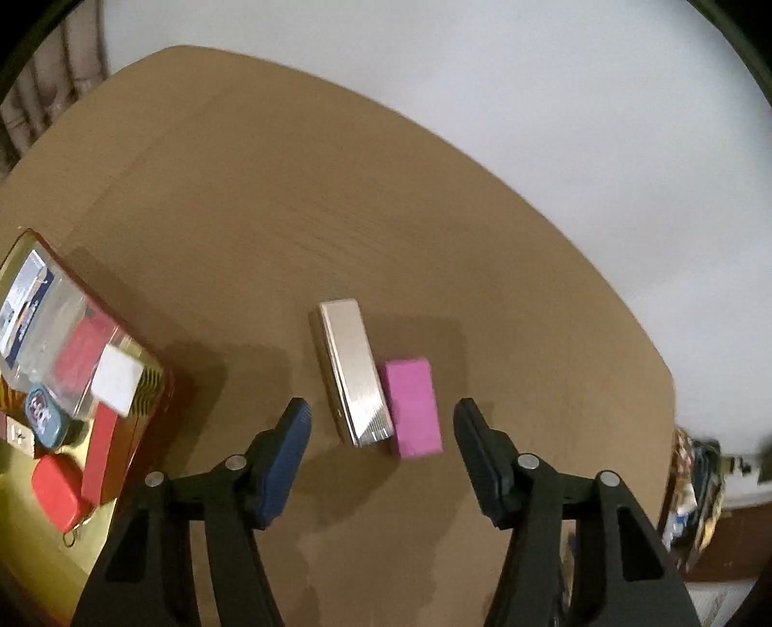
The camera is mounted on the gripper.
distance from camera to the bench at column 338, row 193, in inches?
8.3 in
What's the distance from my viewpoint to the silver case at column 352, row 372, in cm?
15.4 cm
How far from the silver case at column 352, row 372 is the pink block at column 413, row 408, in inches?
1.6 in
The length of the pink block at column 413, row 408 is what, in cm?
5.8 cm
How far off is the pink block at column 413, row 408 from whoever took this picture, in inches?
6.5 in
